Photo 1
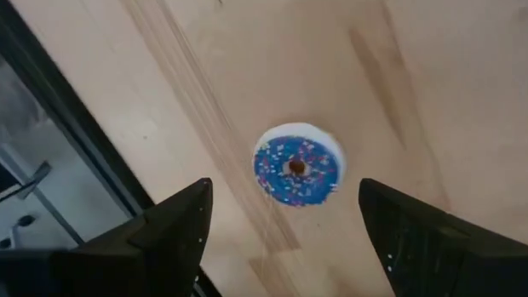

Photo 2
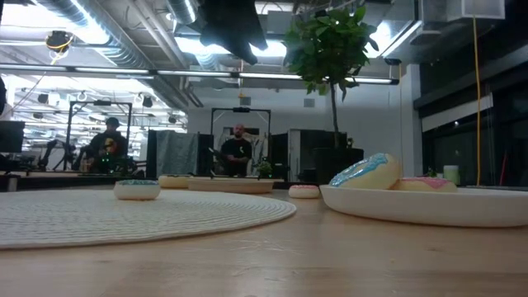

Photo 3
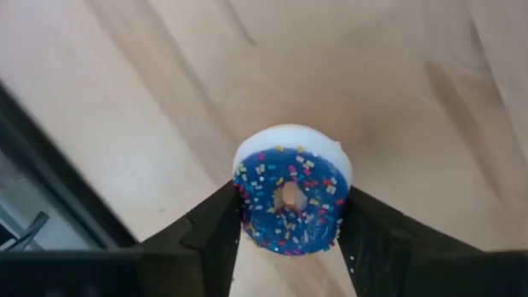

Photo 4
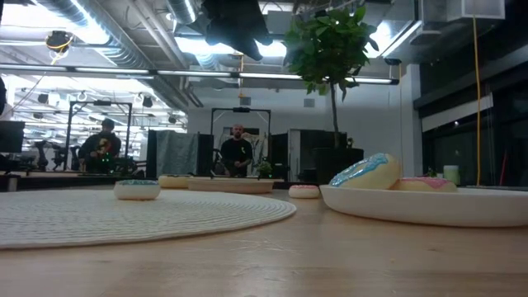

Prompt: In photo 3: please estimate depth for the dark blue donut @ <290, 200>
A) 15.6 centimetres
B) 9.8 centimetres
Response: B

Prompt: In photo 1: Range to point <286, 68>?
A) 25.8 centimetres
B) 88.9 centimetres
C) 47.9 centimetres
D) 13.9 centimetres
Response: D

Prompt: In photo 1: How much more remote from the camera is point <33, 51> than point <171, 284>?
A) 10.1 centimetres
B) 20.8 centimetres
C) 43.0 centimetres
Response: A

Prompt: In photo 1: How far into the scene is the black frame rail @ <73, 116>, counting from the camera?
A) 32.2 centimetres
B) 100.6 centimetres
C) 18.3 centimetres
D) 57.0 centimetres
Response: C

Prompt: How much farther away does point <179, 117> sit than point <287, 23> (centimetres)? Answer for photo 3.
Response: 2.3 centimetres

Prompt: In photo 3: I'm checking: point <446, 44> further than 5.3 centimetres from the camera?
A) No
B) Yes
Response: B

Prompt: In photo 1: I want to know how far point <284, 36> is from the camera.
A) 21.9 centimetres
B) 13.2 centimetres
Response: B

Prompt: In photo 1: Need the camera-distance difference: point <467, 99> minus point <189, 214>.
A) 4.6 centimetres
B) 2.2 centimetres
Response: A

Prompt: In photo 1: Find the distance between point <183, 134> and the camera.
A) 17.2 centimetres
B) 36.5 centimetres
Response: A

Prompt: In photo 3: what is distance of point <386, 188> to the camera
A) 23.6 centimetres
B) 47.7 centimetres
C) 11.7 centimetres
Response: C

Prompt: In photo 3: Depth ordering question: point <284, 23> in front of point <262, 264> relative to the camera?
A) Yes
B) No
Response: A

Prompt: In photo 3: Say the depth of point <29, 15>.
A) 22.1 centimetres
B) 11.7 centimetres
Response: B

